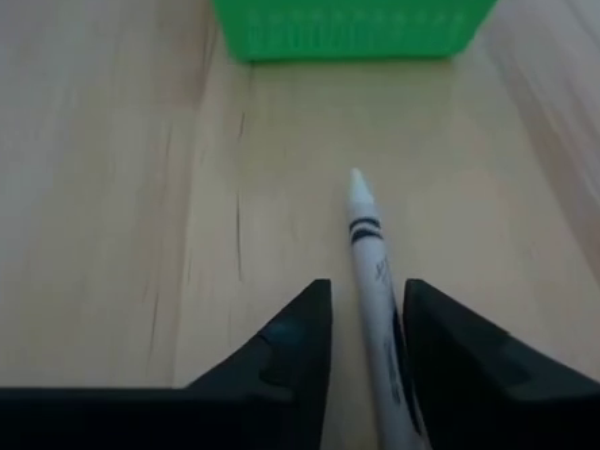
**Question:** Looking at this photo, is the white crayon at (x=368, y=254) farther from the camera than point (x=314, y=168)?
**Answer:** no

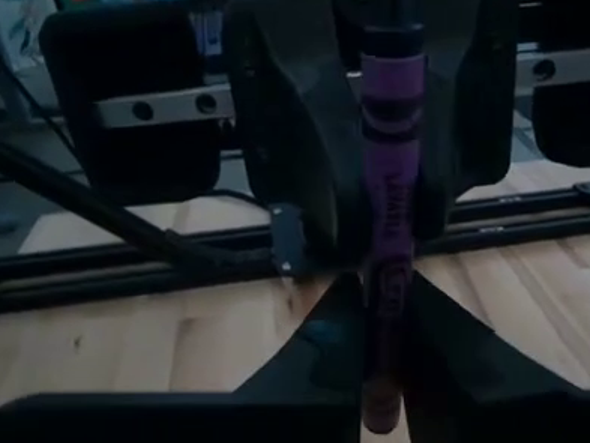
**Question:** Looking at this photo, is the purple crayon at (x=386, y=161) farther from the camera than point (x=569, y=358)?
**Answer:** no

